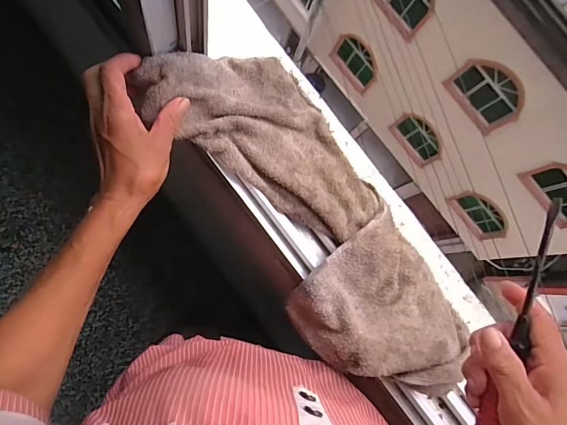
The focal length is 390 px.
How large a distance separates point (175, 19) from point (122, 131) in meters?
0.116

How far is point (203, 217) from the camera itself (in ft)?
3.970

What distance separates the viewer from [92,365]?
1.122m

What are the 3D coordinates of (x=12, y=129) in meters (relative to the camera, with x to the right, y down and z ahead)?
(-0.871, -0.266, 1.182)

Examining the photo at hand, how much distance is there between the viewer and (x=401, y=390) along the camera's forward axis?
435mm

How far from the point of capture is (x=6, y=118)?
1.181 m

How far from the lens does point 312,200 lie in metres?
0.431

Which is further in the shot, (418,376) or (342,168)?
(342,168)

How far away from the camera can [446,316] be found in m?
0.459

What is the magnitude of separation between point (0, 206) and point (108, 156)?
105.2cm

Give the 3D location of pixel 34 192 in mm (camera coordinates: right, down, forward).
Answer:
(-789, -62, 1156)

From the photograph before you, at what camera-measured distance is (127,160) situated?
0.343 m

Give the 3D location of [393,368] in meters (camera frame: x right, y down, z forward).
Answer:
(0.105, 0.153, 0.385)

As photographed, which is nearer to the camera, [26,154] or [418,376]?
[418,376]

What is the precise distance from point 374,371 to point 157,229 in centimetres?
95.4

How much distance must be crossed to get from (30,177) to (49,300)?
1.061 meters

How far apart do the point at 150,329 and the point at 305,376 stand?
935mm

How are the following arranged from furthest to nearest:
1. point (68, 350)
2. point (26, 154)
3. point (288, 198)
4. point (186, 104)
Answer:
point (26, 154) → point (288, 198) → point (186, 104) → point (68, 350)

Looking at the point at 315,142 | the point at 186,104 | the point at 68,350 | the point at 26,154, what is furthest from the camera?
the point at 26,154

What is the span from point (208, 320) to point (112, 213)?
954 mm

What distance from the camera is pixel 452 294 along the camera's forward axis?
0.495m

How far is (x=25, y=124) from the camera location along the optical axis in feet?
3.885

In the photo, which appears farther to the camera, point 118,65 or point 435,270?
point 435,270
